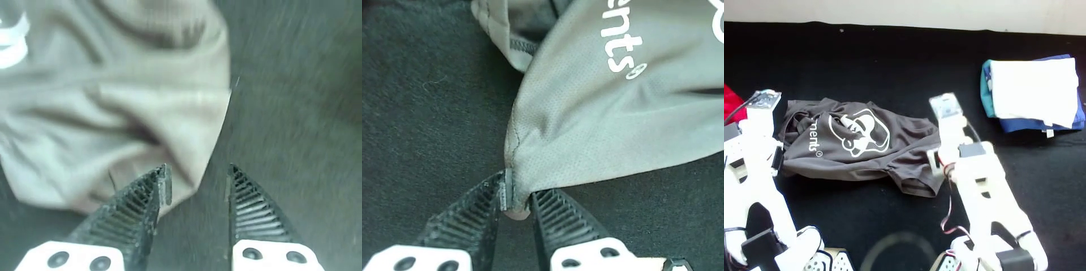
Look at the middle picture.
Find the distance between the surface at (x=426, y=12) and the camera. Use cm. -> Maybe 15.2 cm.
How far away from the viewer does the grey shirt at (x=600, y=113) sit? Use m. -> I'd estimate 0.146 m.
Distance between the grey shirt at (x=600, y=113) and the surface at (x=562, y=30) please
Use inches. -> It comes to 1.9 in.
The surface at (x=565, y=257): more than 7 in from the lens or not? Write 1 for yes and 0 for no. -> 0
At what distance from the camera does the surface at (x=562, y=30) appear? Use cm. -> 13.4 cm or so.
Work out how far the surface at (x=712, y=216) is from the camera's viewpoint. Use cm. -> 21.1 cm or so.
